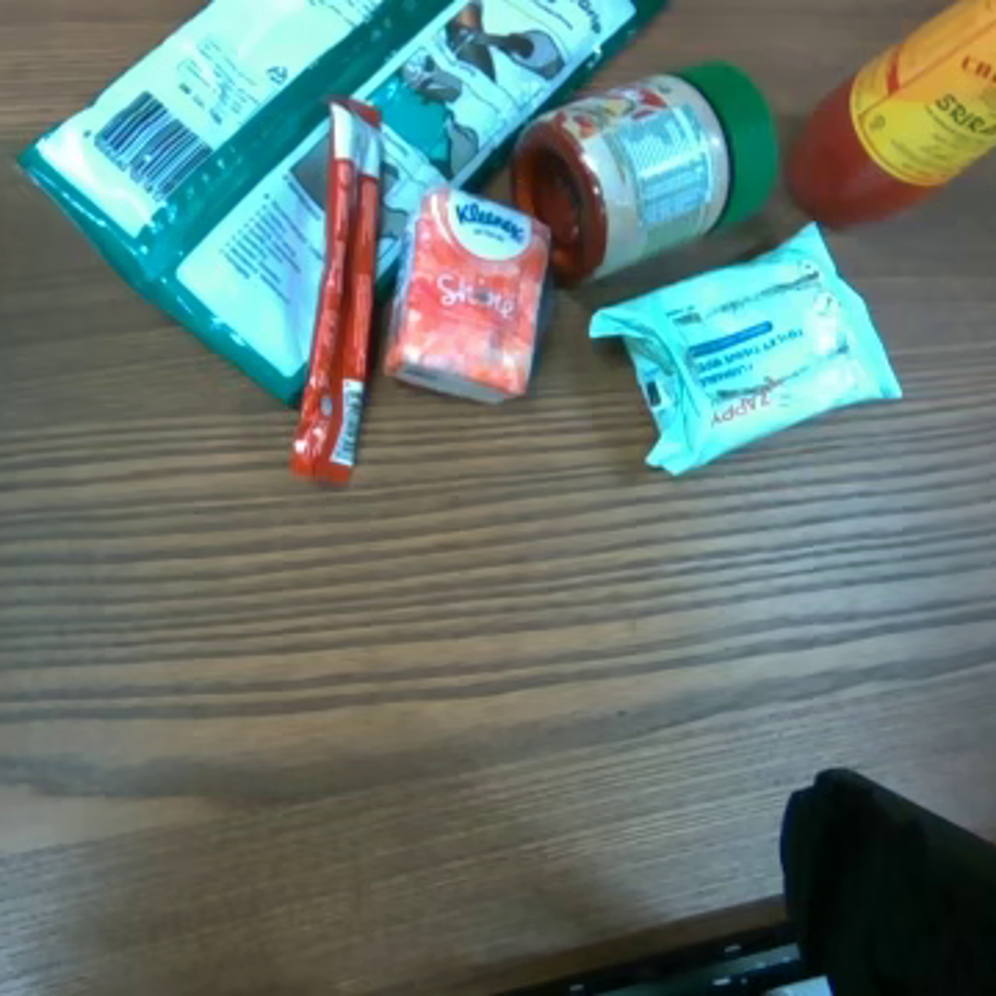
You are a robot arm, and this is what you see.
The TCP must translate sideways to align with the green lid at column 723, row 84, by 0.134 m right.
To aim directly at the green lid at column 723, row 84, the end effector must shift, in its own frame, up.
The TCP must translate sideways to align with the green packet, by 0.073 m left.
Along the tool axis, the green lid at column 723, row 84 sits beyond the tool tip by 0.306 m.
